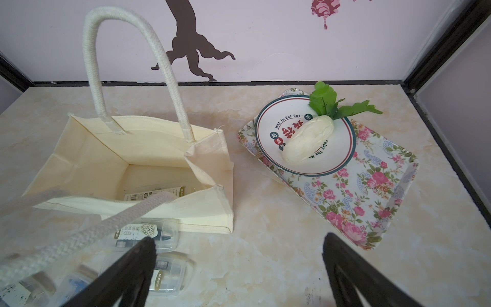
The side of the gripper that the plate at (x=282, y=117) is on is the right.
Relative to the end effector, the floral tray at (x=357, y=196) falls on the right.
Distance from the fingertips to the bag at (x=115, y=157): 12.6 inches.
The approach depth from the fingertips to the floral tray is about 7.1 inches.
The gripper's remaining advance to be level with the plate at (x=282, y=117) is 12.9 inches.
